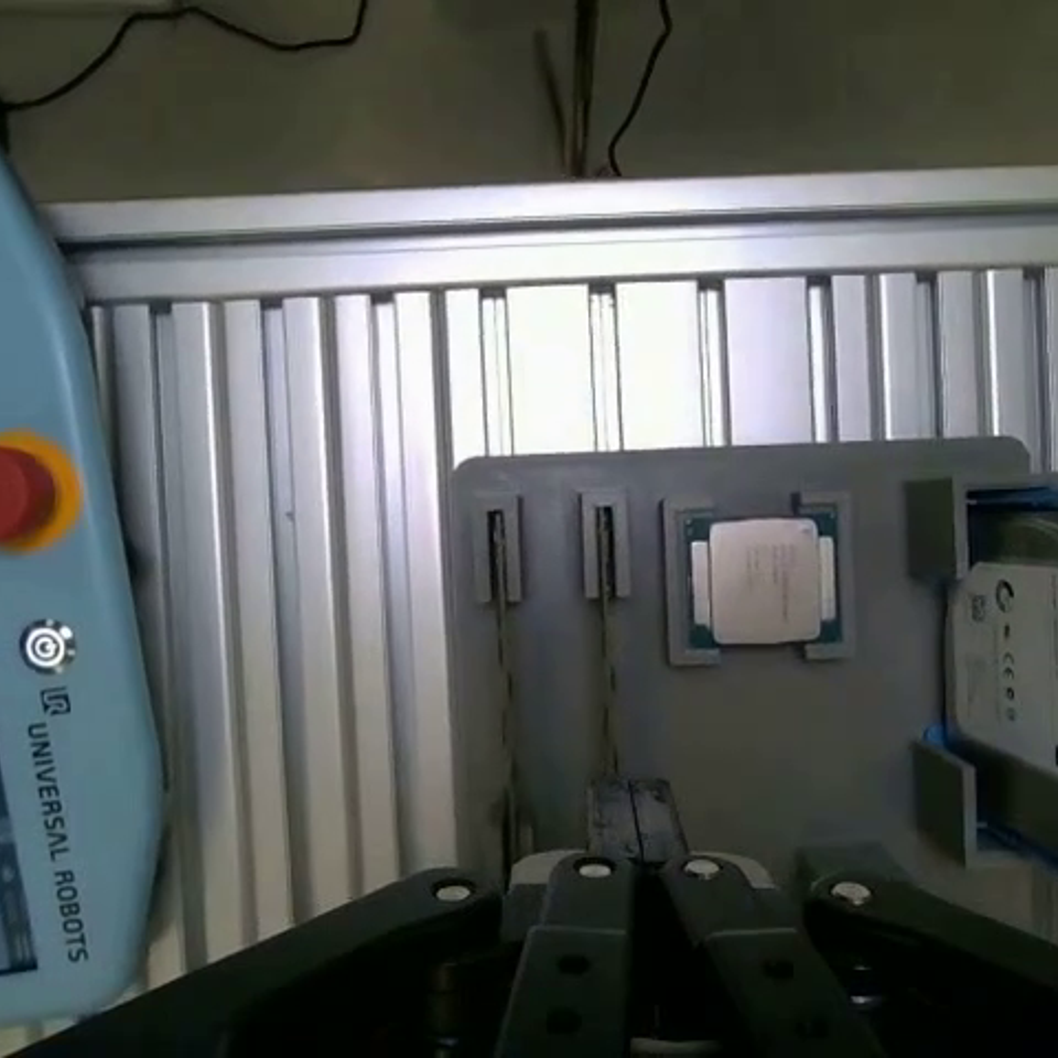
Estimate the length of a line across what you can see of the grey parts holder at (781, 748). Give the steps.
Real size ≈ 17.5 cm
Edge pixels: (455, 682), (942, 682)
Apparent size = 942 - 455 = 487 px
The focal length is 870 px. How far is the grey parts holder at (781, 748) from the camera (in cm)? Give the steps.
Distance from the camera = focal length × real size / apparent size = 870 × 17.5 / 487 = 31.3 cm
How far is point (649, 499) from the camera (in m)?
0.309
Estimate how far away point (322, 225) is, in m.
0.314
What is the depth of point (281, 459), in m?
0.322
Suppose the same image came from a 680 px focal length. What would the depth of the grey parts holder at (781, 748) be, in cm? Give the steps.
Distance from the camera = focal length × real size / apparent size = 680 × 17.5 / 487 = 24.4 cm
